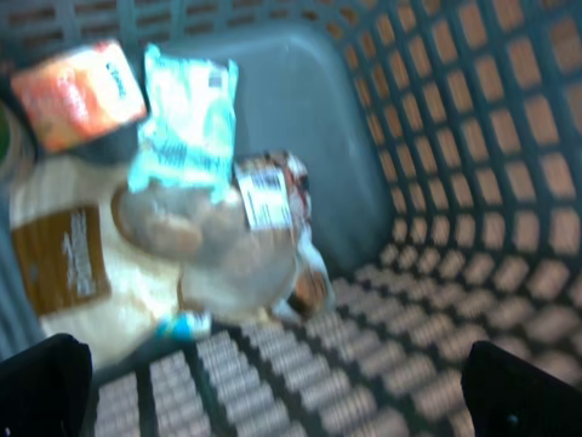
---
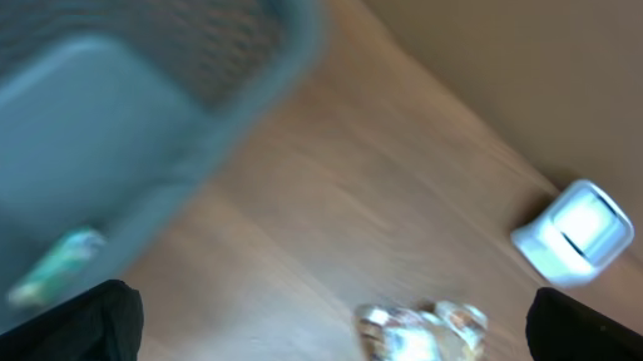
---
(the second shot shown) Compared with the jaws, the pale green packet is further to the left in the image.
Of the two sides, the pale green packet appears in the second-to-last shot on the left.
